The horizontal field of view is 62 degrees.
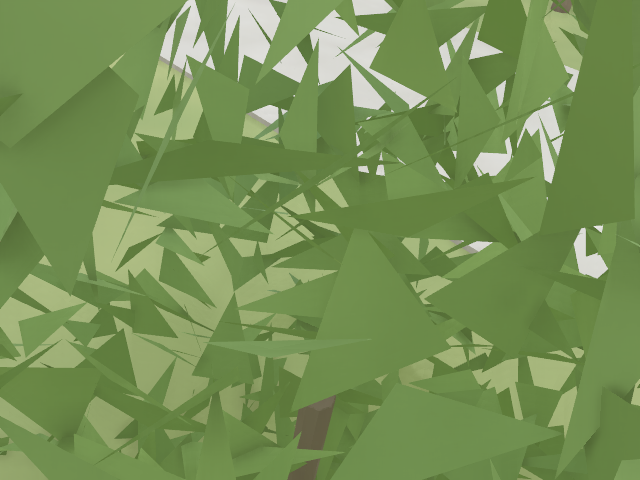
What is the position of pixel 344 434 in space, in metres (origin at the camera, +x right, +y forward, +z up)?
(0.045, 0.981, -0.355)

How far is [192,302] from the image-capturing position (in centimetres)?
123.0

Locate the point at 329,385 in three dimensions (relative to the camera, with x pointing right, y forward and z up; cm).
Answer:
(0.8, 47.3, -12.8)

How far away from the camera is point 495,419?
326 millimetres

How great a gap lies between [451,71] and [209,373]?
52.2 cm

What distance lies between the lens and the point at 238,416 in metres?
1.021

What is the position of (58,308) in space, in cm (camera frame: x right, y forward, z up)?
(-56.7, 116.5, -14.9)

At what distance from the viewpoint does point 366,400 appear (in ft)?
2.671

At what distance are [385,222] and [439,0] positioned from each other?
37.5 cm

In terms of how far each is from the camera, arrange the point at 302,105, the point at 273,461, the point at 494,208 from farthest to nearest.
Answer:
the point at 302,105, the point at 273,461, the point at 494,208

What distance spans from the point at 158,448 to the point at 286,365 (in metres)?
0.370

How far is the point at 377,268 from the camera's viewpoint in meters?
0.443

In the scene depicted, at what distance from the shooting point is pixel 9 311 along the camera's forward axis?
3.745ft

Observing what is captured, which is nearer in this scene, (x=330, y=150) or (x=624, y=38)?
(x=624, y=38)

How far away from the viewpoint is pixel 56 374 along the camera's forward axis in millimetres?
513

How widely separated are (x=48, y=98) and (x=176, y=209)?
0.764ft

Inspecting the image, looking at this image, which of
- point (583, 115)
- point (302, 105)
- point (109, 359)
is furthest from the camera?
point (109, 359)

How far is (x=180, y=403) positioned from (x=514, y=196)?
74.1cm

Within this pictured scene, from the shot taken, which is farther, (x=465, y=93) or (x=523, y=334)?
(x=465, y=93)

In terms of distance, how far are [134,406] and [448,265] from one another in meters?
0.640

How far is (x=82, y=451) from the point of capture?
0.417 m

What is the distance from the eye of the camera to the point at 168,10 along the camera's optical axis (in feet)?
0.451

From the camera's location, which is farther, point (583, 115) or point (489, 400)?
point (489, 400)
